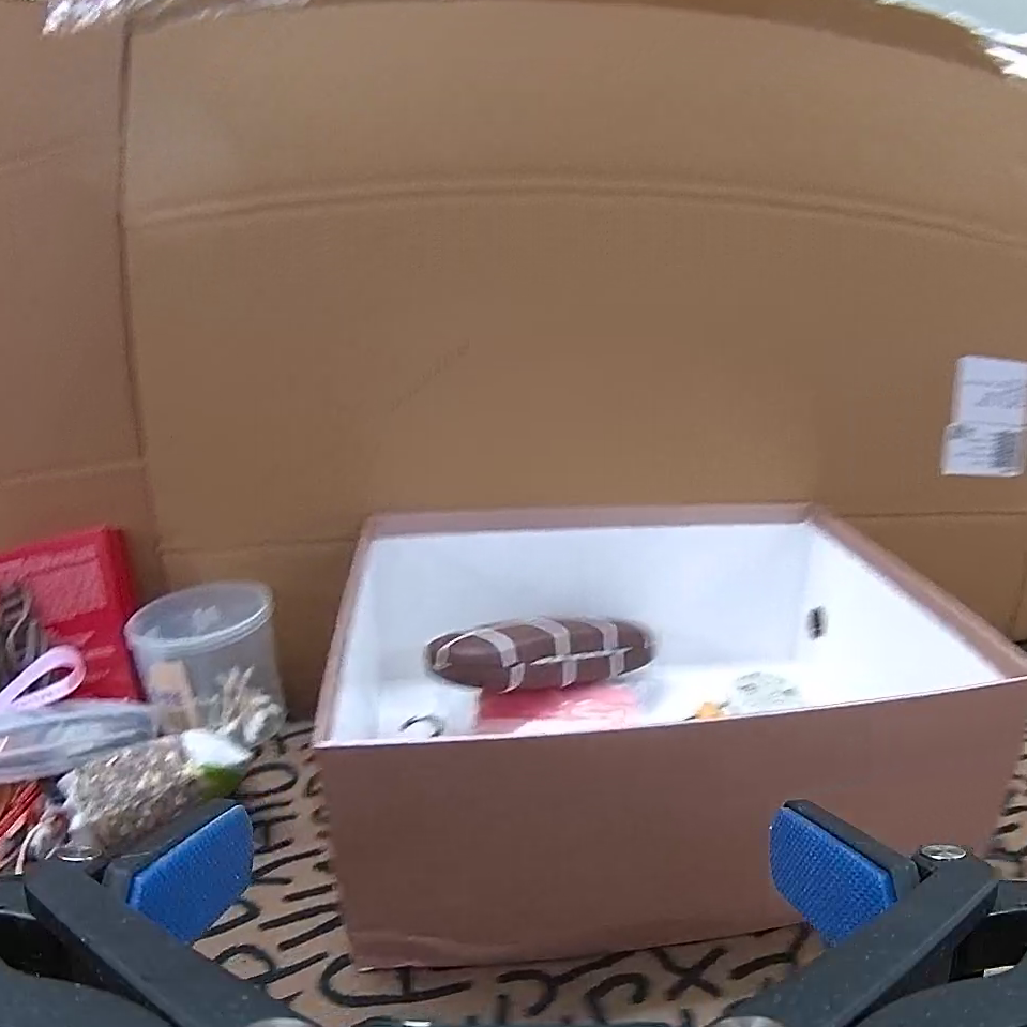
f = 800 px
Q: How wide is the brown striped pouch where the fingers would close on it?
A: 4.2 centimeters
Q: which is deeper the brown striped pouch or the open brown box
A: The brown striped pouch
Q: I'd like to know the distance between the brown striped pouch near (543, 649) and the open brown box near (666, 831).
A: 17.0 centimeters
